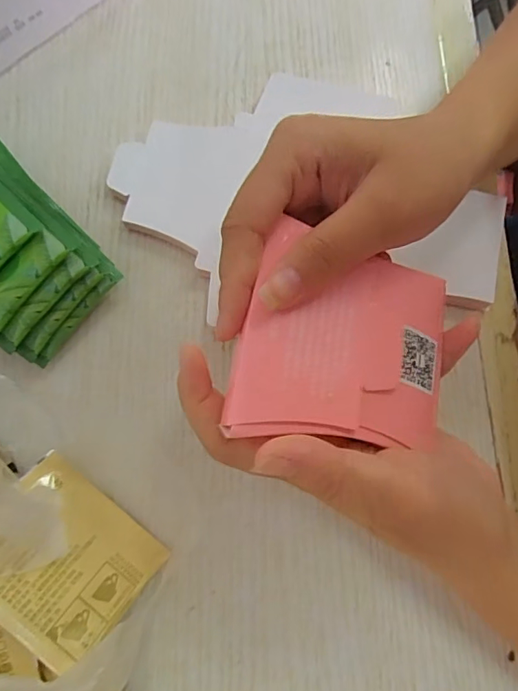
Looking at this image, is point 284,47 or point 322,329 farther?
point 284,47

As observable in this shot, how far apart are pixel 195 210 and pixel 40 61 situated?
0.147 metres

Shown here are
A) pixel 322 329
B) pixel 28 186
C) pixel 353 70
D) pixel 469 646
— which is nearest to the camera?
pixel 322 329

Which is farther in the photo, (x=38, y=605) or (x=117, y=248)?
(x=117, y=248)

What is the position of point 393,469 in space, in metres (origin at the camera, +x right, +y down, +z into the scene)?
(0.042, 0.040, 0.149)

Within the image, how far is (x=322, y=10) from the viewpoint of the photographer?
0.315 meters

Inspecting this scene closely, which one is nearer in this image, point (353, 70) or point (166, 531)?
point (166, 531)

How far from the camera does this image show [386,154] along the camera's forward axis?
169mm

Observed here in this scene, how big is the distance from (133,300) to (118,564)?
0.444 ft

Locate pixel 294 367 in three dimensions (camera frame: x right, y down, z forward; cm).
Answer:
(1.2, 0.8, 16.6)

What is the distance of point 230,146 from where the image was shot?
0.273m

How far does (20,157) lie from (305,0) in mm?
207

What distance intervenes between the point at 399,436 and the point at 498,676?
0.483 feet

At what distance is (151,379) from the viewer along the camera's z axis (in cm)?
24.7

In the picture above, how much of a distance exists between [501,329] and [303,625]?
18.8 cm

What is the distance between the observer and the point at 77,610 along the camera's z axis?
0.641 feet

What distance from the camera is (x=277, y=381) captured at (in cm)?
16.3

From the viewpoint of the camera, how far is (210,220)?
10.28 inches

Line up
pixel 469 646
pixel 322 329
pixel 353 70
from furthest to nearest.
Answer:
pixel 353 70, pixel 469 646, pixel 322 329

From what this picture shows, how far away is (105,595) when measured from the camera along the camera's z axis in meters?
0.203

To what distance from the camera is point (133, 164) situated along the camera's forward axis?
269mm

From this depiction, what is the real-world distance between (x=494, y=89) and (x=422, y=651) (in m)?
0.255

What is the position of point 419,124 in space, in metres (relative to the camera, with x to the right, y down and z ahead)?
(0.061, -0.084, 0.186)
